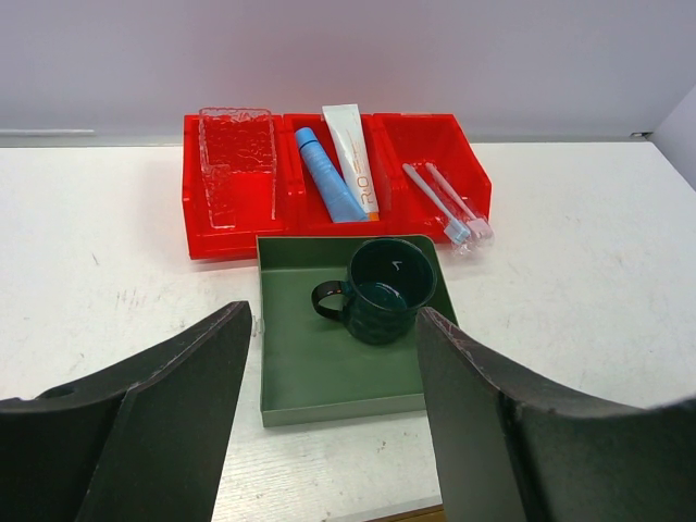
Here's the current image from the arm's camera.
If the gripper moves 0.7 meters in the direction it points, is it still short of the white tube at (342, 119), or not? (yes/no)
Answer:
No
If the gripper moves 0.3 meters in the direction it points, is it still short of the dark green mug, or not? (yes/no)
Answer:
No
If the gripper moves 0.6 meters in the direction it points, is it still short of the blue tube at (344, 209), or not? (yes/no)
Answer:
No
Left or right of the gripper: the dark green mug? Tell me briefly.
Answer:
Right for the dark green mug.
